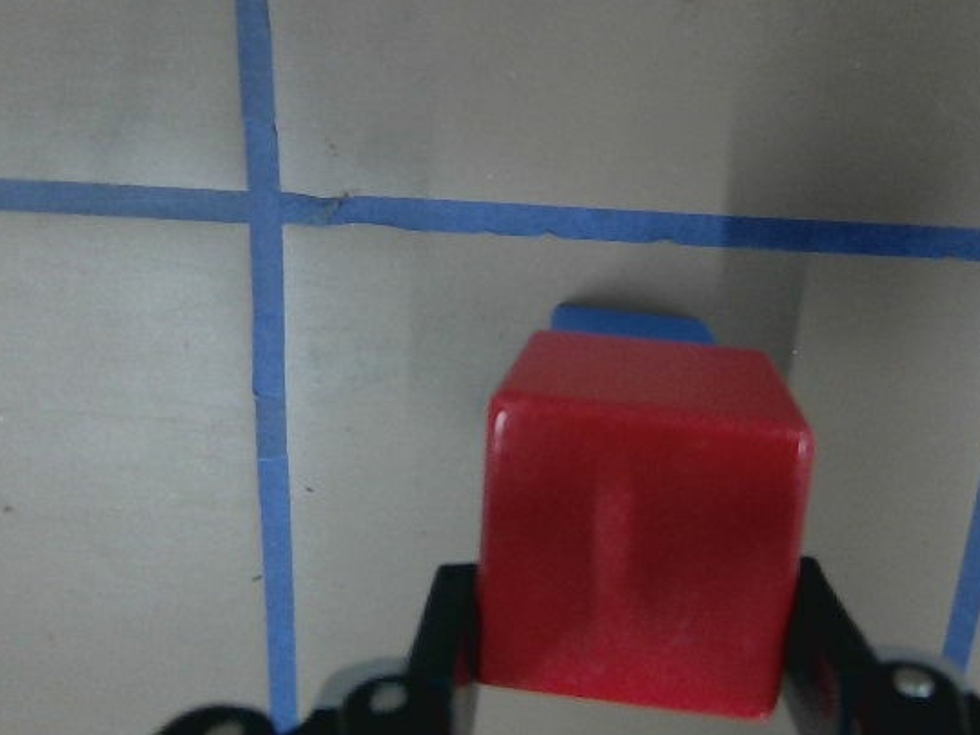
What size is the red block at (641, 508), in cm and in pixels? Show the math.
Actual size ≈ 6.5 cm
Opposite edges: (619, 701), (662, 342)
Apparent size = √((662 − 619)² + (701 − 342)²) = 362 px
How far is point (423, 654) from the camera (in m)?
0.122
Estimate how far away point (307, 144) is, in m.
0.253
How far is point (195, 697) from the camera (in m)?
0.309
